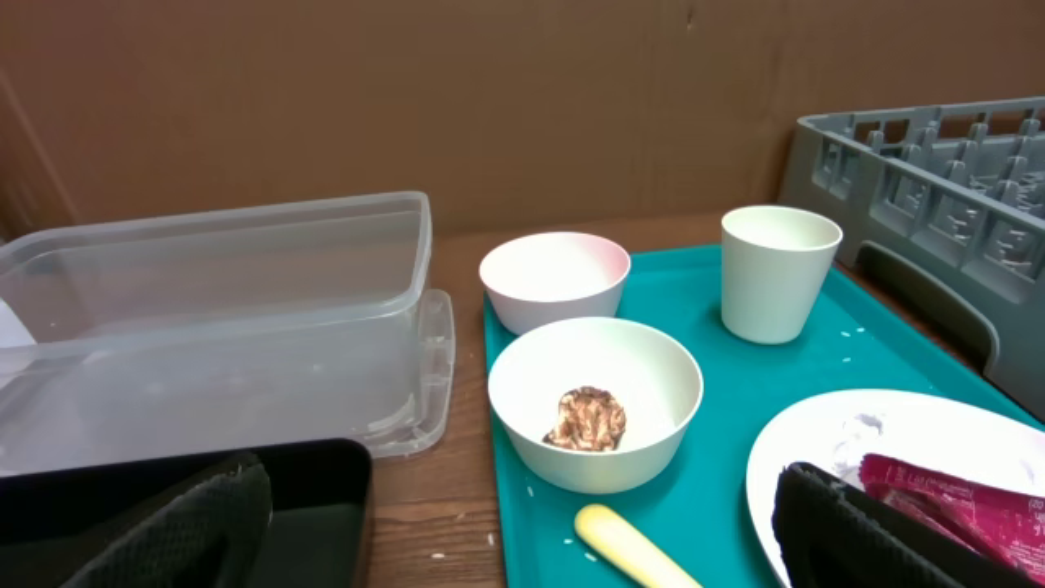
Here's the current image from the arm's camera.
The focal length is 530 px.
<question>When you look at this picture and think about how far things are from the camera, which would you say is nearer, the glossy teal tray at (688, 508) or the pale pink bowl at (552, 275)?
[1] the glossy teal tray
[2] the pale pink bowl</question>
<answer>1</answer>
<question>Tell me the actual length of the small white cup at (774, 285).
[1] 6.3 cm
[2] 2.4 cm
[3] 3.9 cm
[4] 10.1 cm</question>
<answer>4</answer>
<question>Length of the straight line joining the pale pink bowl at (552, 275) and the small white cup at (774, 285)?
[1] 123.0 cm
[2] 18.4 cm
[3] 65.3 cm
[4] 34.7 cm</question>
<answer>2</answer>
